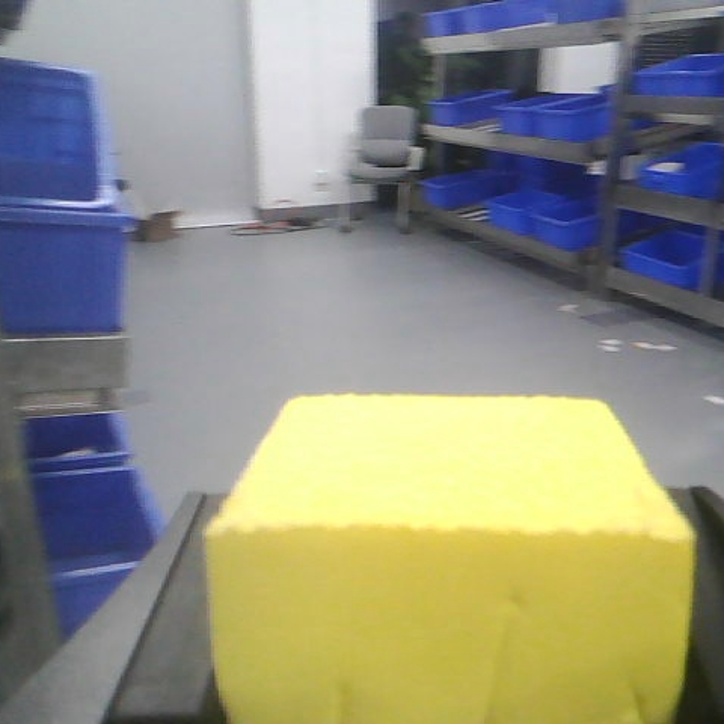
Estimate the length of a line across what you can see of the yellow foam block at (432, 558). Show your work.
Actual size ~ 4.9 cm
Opposite edges: (205, 558), (694, 558)
Size in pixels = 694 - 205 = 489 px
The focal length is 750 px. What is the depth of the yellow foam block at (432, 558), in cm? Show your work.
Depth = focal length * actual size / size in pixels = 750 * 4.9 / 489 = 7.5 cm
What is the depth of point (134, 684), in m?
0.078
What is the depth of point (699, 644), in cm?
8.7
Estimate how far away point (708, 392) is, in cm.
251.2
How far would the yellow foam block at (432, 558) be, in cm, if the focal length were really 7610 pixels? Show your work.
Depth = focal length * actual size / size in pixels = 7610 * 4.9 / 489 = 76.3 cm
